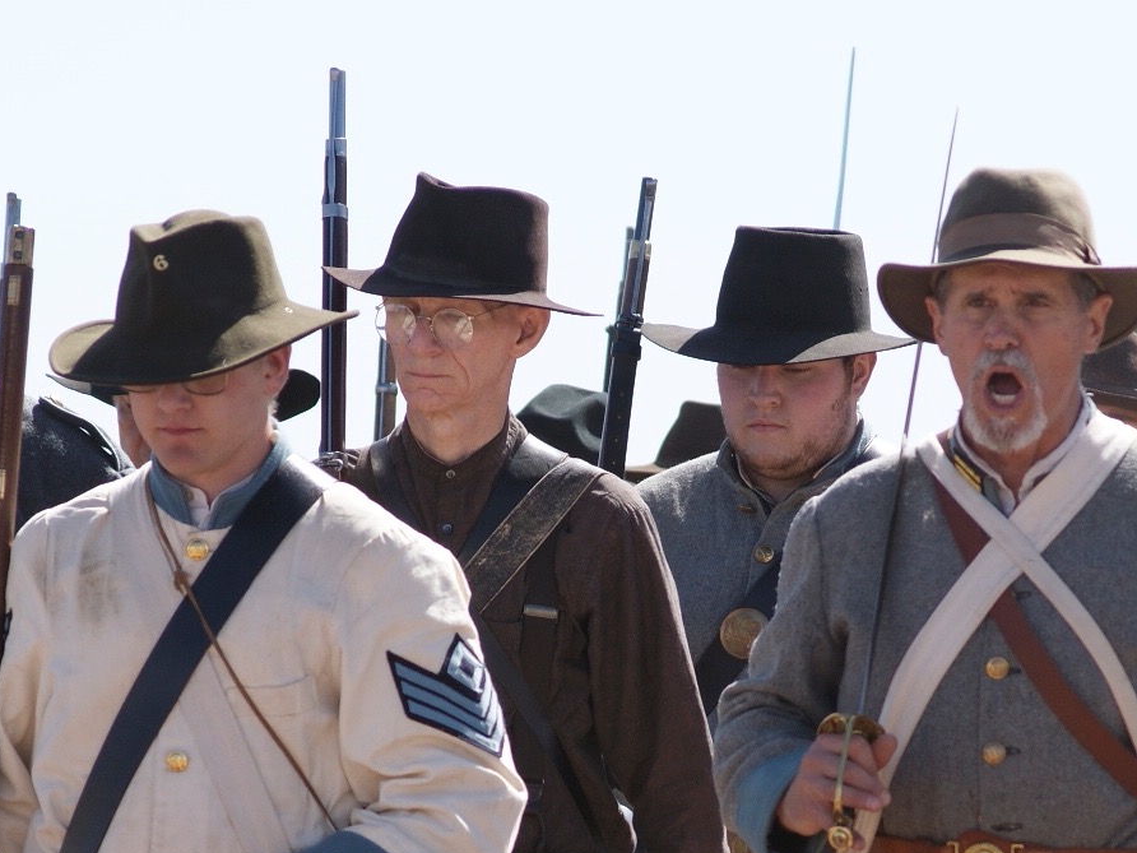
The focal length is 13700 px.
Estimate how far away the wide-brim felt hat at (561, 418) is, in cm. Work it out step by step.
Edges: (517, 414), (605, 414)
True size ≈ 12.7 cm
Apparent size = 605 - 517 = 88 px
Distance = focal length × true size / apparent size = 13700 × 12.7 / 88 = 1977.2 cm
